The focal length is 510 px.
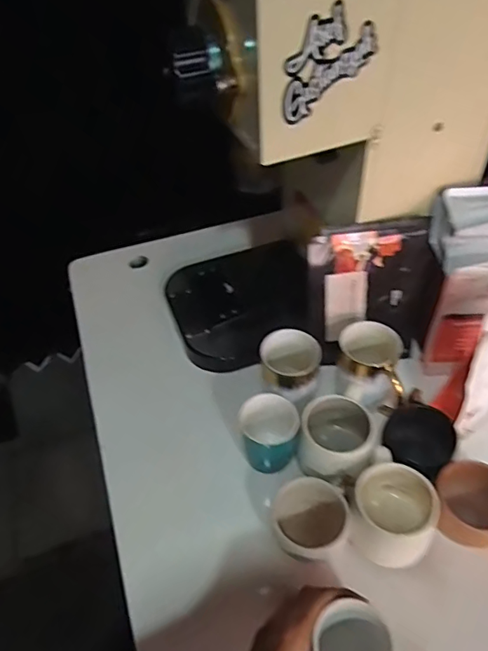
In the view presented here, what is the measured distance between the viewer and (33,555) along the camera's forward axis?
4.380 ft

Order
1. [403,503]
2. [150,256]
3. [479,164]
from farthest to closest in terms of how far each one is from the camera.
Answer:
[150,256] > [479,164] > [403,503]

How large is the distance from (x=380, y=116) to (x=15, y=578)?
1392 mm

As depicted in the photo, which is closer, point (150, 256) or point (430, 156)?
point (430, 156)

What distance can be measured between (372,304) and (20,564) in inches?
47.14

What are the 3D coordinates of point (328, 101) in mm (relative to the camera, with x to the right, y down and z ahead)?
(79, -209, 474)

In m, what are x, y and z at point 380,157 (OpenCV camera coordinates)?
(0.146, -0.179, 0.540)

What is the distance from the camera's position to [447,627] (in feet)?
1.512

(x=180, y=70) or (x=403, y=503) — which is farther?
(x=403, y=503)

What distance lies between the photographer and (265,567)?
510 millimetres

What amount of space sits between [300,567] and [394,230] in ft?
1.265

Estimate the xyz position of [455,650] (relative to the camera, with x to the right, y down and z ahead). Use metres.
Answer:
(0.188, 0.288, 0.450)

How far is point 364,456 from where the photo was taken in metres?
0.534

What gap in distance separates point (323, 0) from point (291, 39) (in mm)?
37

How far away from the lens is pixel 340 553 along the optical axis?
49.9cm

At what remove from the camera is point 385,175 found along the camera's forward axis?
55.6 cm

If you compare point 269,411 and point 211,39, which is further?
point 269,411

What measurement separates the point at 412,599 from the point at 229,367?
0.343 meters

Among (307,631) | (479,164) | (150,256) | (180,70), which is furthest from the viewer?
(150,256)

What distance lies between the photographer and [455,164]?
58.6cm

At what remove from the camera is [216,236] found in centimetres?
96.1

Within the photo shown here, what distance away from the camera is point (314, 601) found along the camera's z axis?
0.417 m

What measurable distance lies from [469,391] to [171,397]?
1.218 ft
